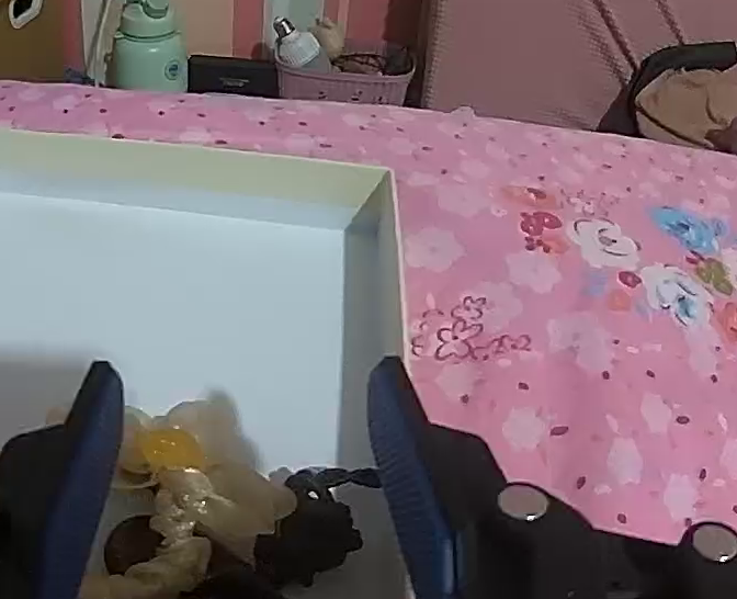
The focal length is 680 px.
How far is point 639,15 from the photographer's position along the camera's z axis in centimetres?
84.7

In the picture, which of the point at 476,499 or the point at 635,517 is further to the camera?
the point at 635,517

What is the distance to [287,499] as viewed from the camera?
0.578 ft

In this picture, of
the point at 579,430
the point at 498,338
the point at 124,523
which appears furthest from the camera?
the point at 498,338

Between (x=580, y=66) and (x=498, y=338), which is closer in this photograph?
(x=498, y=338)

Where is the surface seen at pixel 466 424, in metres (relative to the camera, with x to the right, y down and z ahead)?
(0.034, 0.042, 0.224)

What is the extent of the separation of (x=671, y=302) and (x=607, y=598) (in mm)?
234

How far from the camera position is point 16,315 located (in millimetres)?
229

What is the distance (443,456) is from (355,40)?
99.4 centimetres

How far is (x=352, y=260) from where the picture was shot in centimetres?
27.9

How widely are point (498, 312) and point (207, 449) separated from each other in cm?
13.0

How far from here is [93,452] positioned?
0.295 feet

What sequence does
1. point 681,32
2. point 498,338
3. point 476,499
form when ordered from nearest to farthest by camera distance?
1. point 476,499
2. point 498,338
3. point 681,32

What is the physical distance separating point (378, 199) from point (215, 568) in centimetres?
17.0

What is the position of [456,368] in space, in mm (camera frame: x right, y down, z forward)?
(32, 25, 243)

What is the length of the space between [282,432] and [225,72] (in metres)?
0.870

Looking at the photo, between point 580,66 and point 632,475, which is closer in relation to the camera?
point 632,475

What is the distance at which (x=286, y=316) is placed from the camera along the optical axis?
25.5cm

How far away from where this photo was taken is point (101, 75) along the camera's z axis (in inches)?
38.85

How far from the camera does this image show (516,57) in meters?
0.868

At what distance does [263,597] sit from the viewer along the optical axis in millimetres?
136

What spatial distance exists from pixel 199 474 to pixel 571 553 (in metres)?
0.113

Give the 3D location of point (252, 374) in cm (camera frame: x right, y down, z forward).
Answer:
(-3.9, 2.6, 23.1)
